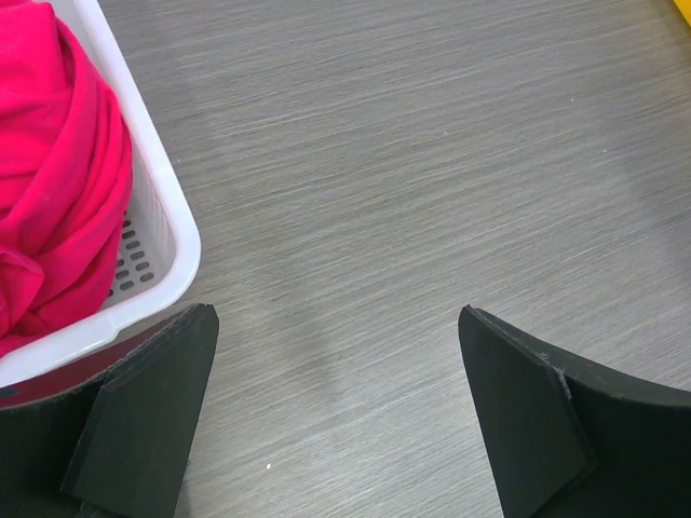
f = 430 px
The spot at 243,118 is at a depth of 381 millimetres.
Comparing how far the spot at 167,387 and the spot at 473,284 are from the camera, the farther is the spot at 473,284.
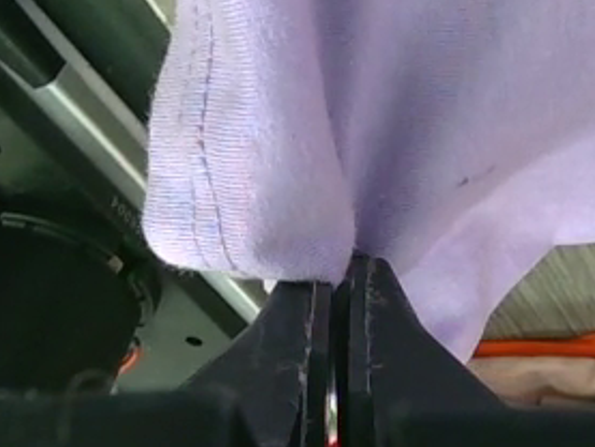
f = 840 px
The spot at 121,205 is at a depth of 263 millimetres.
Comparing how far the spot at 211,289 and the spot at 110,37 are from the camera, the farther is the spot at 211,289.
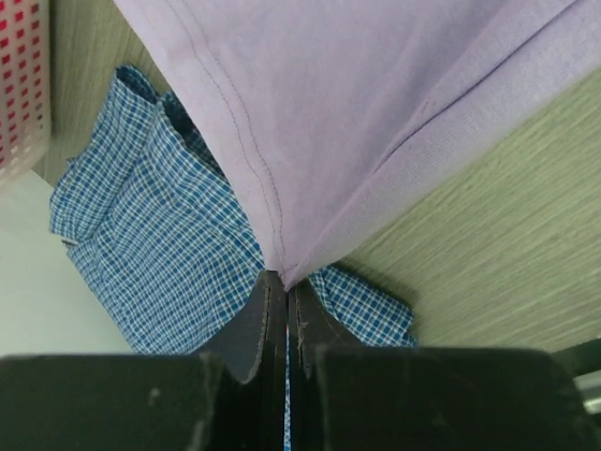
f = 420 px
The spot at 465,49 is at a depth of 169 millimetres.
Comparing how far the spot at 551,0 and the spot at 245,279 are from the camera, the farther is the spot at 245,279.
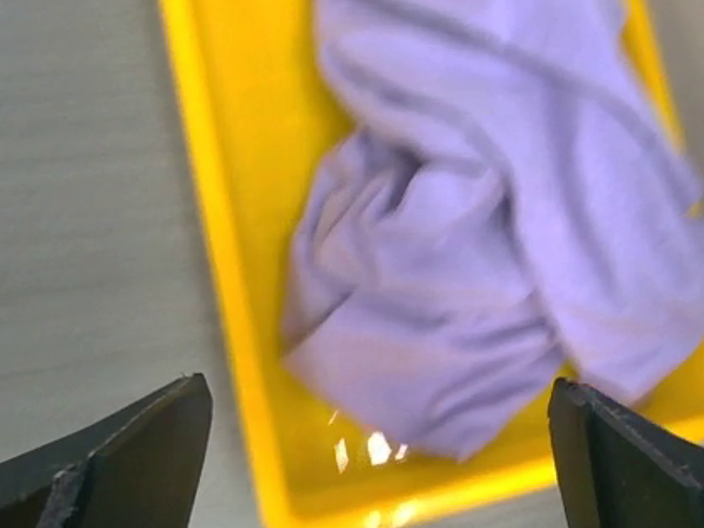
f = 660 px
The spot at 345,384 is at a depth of 334 millimetres.
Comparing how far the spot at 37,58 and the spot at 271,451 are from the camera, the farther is the spot at 37,58.
